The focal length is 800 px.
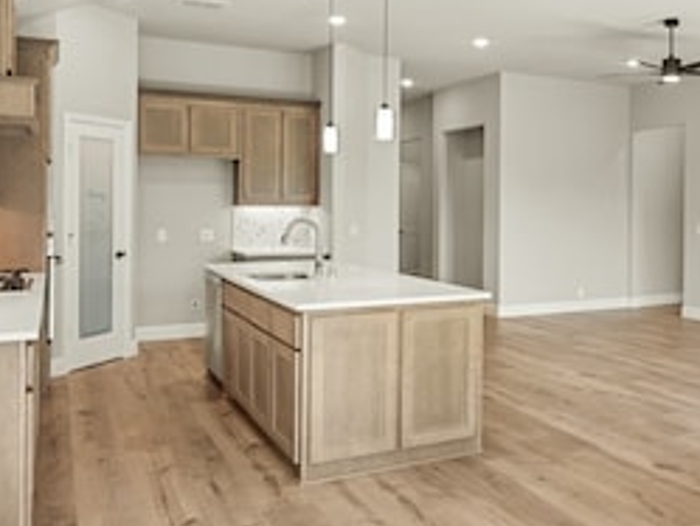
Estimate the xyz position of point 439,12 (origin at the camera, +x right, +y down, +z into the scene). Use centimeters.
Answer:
(76, -207, 647)

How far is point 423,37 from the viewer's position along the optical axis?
7465mm

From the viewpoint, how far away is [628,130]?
9.77 meters

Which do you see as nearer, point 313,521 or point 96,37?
point 313,521

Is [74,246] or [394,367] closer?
[394,367]

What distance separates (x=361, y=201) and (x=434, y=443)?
418cm

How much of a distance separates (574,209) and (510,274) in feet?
3.90

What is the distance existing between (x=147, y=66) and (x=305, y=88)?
149 centimetres

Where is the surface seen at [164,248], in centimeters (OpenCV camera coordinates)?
(-169, -17, 822)

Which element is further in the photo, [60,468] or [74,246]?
[74,246]

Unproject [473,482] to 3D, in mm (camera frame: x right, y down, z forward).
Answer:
(627, 1056, 3944)

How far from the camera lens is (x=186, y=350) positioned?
25.2ft

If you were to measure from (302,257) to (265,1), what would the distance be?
2.74 m

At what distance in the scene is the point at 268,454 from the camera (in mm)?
4554

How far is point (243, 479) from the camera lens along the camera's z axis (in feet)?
13.7

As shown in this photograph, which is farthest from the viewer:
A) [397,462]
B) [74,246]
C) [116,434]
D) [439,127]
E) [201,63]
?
[439,127]

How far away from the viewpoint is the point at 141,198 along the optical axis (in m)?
8.10

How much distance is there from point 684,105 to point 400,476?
666 centimetres

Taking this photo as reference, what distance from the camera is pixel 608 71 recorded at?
28.7 feet

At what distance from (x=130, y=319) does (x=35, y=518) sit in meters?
3.63

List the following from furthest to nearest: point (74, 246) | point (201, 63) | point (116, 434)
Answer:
point (201, 63) > point (74, 246) > point (116, 434)

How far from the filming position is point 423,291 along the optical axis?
14.3ft

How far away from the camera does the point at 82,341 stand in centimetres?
695
